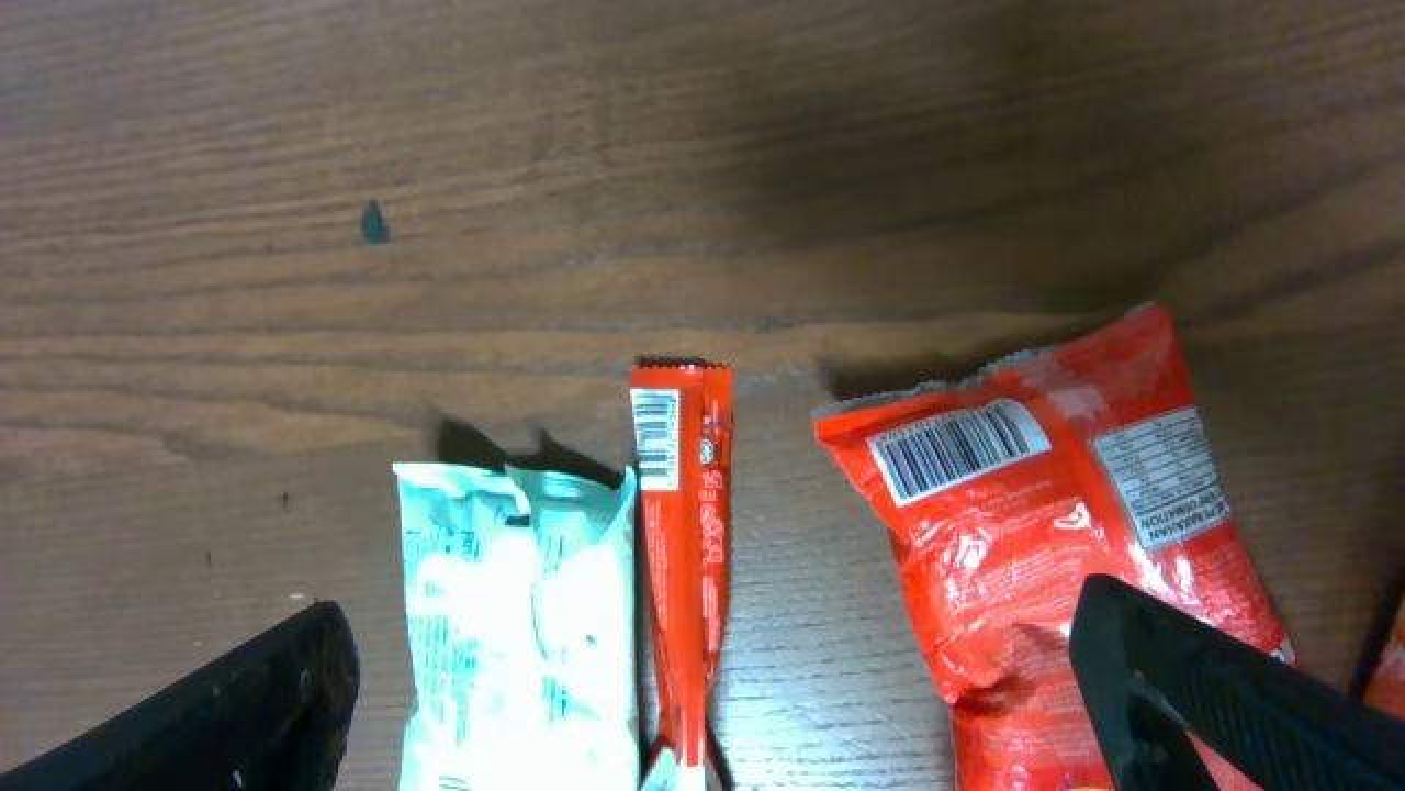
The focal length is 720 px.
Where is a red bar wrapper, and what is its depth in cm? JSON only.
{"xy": [1032, 471], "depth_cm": 18.9}
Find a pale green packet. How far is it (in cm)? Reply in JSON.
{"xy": [519, 535], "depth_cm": 21.9}
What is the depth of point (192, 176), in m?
0.267
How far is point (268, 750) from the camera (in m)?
0.080
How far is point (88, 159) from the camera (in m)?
0.273
